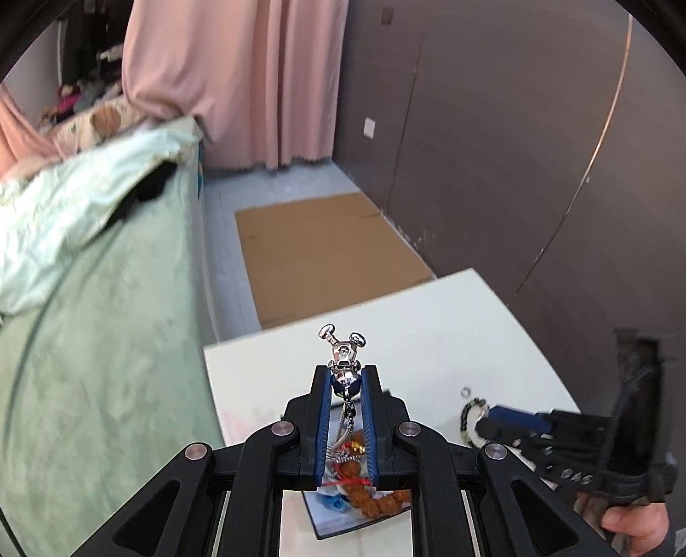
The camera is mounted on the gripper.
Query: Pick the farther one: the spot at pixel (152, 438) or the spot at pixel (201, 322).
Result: spot at pixel (201, 322)
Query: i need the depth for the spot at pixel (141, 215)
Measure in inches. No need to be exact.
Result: 20
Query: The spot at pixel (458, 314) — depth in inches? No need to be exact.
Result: 15
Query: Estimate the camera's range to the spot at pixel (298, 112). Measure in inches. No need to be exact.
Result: 54
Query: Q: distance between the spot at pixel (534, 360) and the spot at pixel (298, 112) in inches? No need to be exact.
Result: 62
